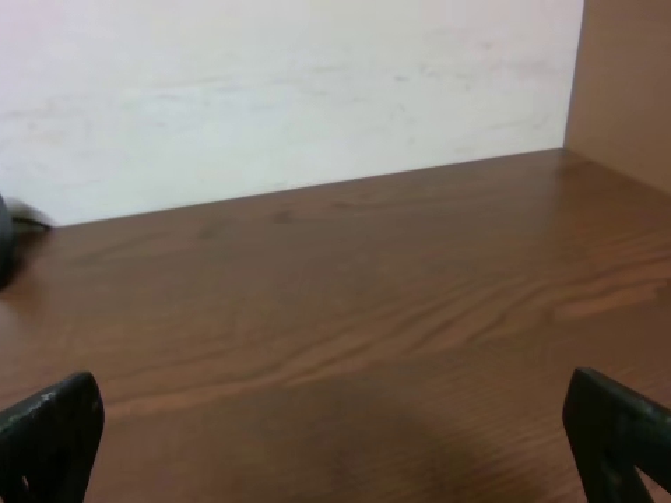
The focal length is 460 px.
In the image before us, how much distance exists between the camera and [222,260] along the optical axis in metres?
0.47

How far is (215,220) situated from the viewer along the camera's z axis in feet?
1.81

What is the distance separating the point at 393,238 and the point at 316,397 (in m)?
0.23

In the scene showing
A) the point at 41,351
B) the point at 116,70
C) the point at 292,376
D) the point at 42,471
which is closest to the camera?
the point at 42,471

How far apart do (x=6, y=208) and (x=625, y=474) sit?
607 millimetres

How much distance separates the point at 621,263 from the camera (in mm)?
420

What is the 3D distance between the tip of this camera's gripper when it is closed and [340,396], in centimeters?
21.9

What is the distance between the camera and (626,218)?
494 millimetres

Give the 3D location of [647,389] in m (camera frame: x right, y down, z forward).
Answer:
(0.201, 0.089, 0.294)

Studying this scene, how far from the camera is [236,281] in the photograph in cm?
43.3

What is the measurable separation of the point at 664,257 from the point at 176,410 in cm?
44.1

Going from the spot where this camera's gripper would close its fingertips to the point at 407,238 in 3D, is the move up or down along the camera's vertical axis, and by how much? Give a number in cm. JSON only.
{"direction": "up", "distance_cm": 4.9}

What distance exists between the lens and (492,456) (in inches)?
10.21

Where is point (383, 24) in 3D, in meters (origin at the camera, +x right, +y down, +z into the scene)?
(0.058, -0.274, 0.545)

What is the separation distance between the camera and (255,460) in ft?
0.88

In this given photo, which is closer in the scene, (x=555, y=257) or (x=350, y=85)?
(x=555, y=257)

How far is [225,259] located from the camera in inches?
18.56

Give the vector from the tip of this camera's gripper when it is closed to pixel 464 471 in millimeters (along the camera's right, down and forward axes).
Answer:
(74, 88, 158)

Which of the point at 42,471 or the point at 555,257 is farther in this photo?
the point at 555,257

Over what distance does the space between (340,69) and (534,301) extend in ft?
1.18

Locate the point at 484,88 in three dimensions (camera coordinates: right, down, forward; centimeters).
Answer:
(20.3, -22.2, 62.0)

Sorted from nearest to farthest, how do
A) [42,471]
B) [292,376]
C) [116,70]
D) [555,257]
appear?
[42,471], [292,376], [555,257], [116,70]

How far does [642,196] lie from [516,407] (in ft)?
1.28

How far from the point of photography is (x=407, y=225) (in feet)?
1.67

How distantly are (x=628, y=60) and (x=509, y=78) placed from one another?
0.452 feet

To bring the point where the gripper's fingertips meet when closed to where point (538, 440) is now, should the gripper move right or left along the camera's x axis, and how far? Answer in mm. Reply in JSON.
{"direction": "right", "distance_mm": 121}
